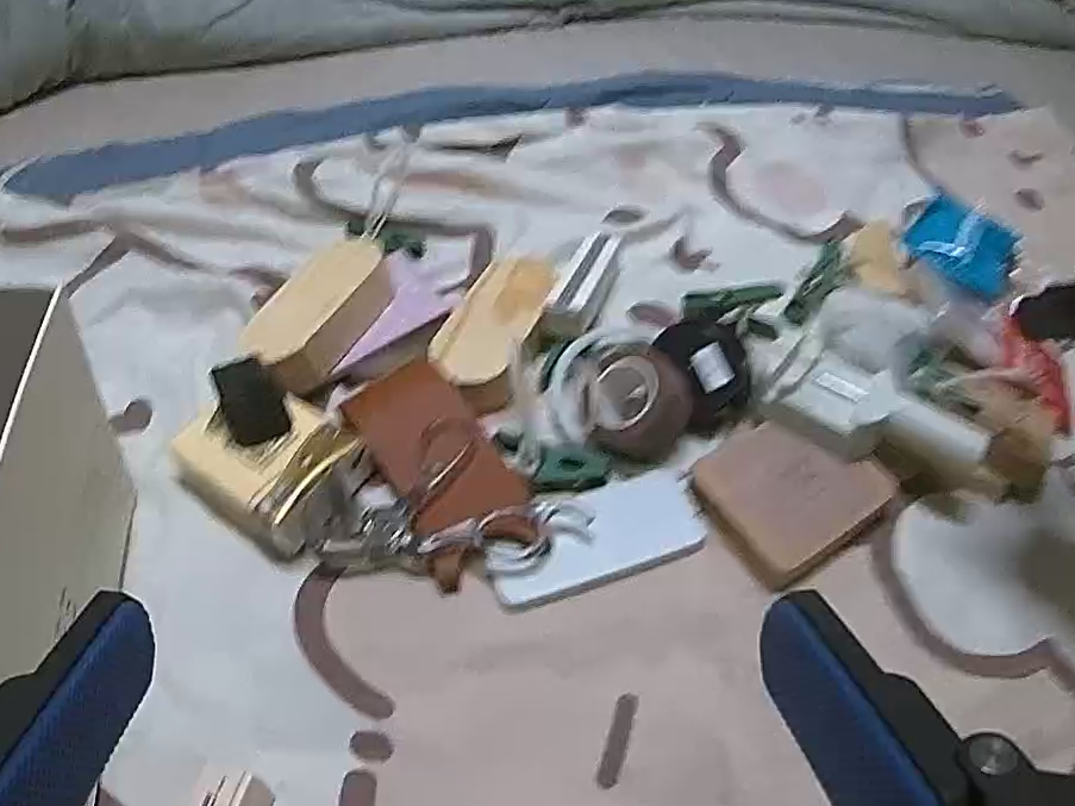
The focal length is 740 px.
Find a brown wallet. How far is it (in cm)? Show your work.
Location: (413, 420)
Opposite edges: (388, 482), (478, 424)
Size in pixels = √((478 - 388)² + (482 - 424)²) = 107 px
Physical size ≈ 4.3 cm
Depth = focal length · physical size / size in pixels = 740 · 4.3 / 107 = 29.7 cm
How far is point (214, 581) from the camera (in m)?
0.273
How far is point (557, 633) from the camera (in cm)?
25.0
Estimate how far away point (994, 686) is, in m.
0.205
